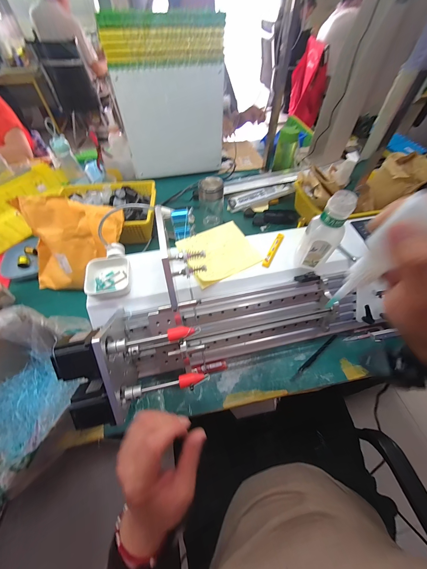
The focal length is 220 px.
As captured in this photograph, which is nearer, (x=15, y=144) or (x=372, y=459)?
(x=372, y=459)

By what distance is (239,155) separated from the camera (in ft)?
3.35

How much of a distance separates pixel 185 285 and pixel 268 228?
44.4cm

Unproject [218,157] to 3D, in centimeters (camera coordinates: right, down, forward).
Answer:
(1.9, -51.9, 90.1)

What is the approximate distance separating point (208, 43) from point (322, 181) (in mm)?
512

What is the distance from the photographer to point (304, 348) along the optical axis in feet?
1.66

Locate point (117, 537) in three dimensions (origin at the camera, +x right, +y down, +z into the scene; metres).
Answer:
(-0.116, 0.305, 0.266)

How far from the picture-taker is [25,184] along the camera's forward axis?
2.610ft

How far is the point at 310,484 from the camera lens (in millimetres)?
388

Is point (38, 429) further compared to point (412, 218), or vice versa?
point (38, 429)

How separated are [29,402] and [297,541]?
482mm

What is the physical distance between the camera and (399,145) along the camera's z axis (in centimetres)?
84.7

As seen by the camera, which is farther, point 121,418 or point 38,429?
point 38,429

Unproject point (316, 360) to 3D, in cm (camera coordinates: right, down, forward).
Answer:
(22.8, 16.8, 48.7)

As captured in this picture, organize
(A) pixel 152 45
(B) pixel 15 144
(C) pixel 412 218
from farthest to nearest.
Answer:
(B) pixel 15 144
(A) pixel 152 45
(C) pixel 412 218

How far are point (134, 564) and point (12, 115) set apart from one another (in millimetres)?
1613

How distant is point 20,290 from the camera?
2.080ft

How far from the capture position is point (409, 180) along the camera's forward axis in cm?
60.1

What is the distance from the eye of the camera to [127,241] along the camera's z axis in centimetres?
64.9

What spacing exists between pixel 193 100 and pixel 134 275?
0.68 metres

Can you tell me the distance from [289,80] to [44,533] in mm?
3392

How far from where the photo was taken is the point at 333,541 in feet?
0.91

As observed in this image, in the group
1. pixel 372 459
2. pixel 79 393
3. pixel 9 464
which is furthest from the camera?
pixel 372 459
